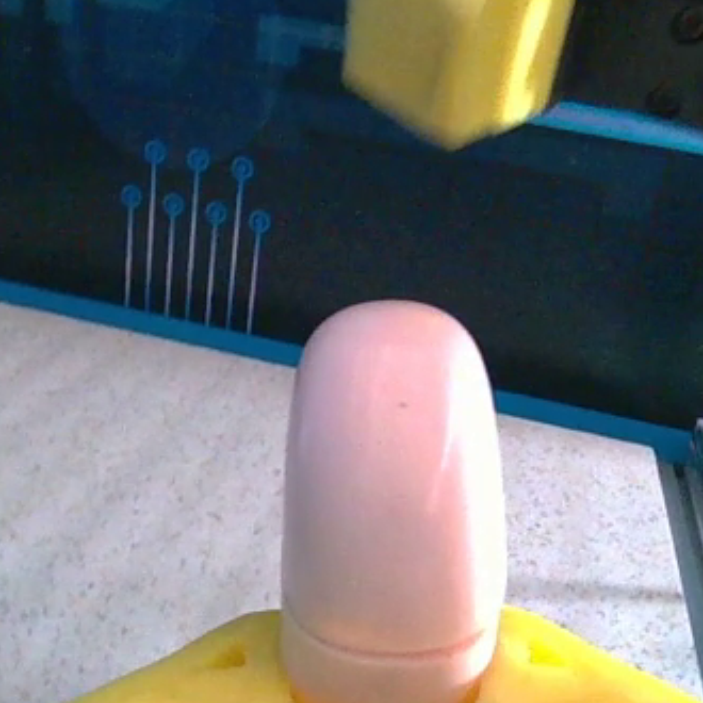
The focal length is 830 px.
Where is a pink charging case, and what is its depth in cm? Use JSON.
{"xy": [390, 493], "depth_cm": 6.9}
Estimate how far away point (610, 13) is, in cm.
14.8
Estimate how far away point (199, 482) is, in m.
0.470
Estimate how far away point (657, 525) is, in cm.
49.2
